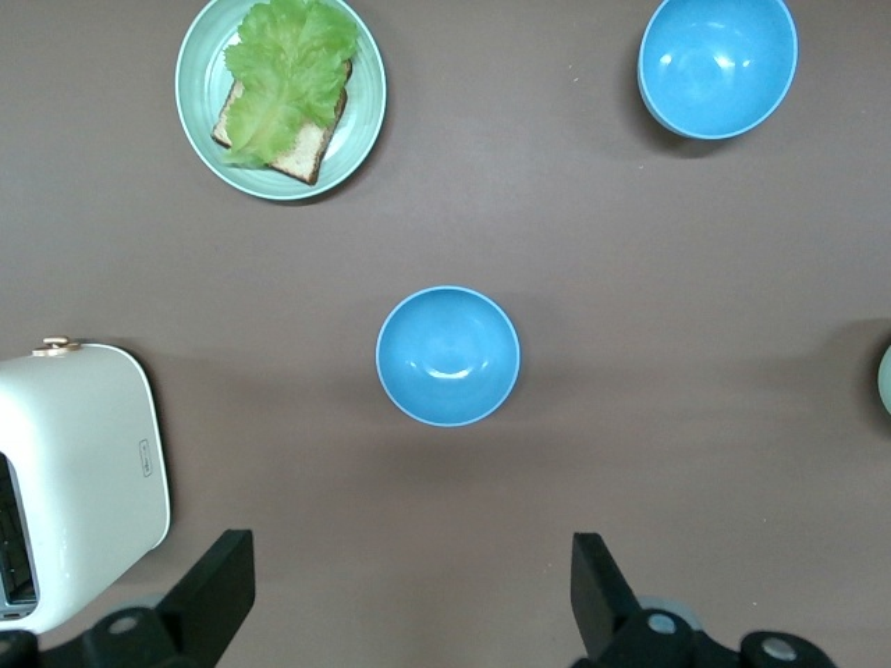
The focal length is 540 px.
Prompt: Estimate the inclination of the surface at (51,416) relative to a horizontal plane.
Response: around 88°

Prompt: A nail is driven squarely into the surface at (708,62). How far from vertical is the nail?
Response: around 2°

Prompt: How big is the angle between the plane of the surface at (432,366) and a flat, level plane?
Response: around 8°

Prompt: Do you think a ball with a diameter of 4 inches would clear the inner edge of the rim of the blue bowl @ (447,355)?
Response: yep

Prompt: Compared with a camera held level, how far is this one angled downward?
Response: around 82°

